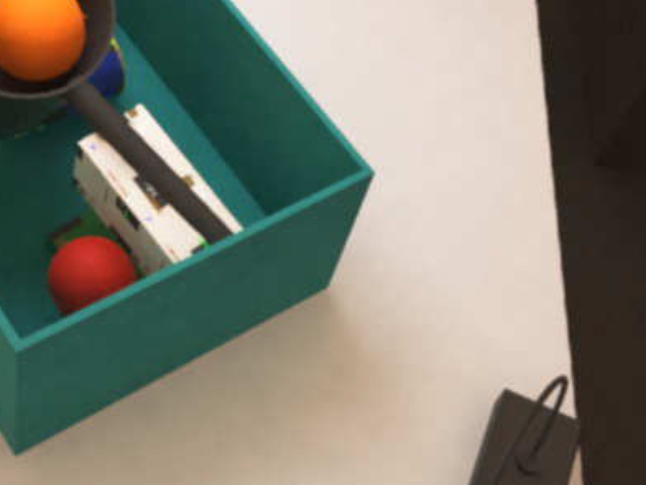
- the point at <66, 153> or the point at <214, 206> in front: The point at <214, 206>
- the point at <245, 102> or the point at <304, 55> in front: The point at <245, 102>
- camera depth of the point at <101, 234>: 1025 mm
